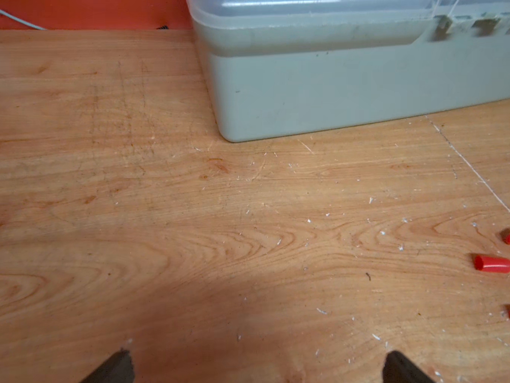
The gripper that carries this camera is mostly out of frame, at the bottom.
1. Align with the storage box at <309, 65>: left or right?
right
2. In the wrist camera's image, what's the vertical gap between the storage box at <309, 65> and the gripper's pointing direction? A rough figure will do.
98 millimetres up
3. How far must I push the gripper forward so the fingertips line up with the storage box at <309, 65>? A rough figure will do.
156 millimetres
